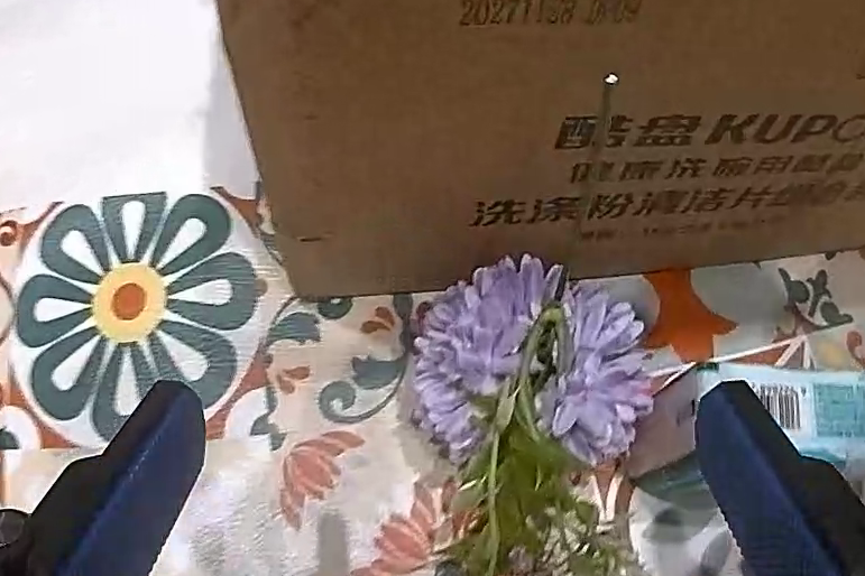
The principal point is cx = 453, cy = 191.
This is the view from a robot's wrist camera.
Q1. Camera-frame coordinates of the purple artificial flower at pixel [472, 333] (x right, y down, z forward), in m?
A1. (0.006, 0.032, 0.170)

